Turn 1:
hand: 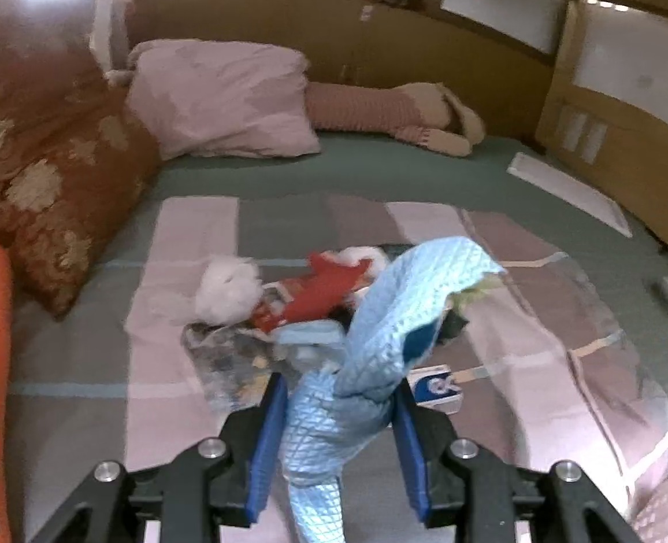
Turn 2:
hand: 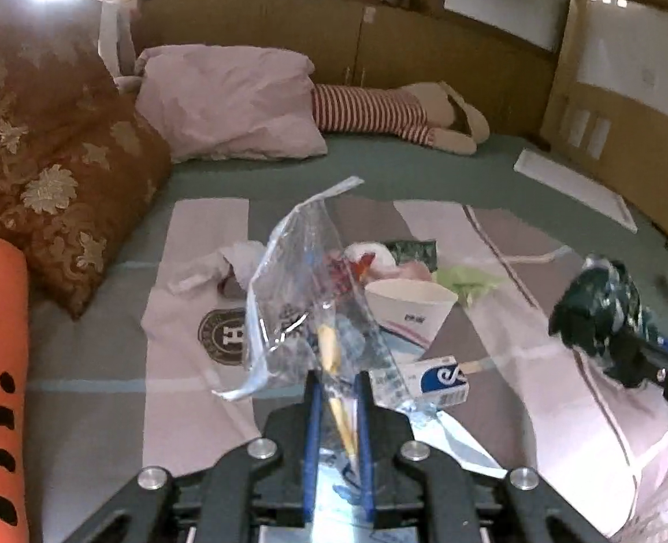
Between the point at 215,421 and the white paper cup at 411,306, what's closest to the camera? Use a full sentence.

For the point at 215,421 versus the white paper cup at 411,306, closer to the camera is the point at 215,421.

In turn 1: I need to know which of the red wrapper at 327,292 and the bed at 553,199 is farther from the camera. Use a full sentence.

Between the red wrapper at 327,292 and the bed at 553,199, the more distant from the lens is the bed.

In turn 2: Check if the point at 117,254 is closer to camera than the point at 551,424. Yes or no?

No

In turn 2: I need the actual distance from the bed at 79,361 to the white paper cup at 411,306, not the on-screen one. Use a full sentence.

The vector from the bed at 79,361 to the white paper cup at 411,306 has a length of 35.7 centimeters.

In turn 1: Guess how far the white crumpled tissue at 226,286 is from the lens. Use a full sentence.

The picture puts the white crumpled tissue at 226,286 at a depth of 33.9 centimeters.

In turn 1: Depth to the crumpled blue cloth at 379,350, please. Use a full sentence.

Relative to the camera, the crumpled blue cloth at 379,350 sits at a depth of 10.0 centimeters.

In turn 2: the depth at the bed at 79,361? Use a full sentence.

The bed at 79,361 has a depth from the camera of 30.4 centimeters.

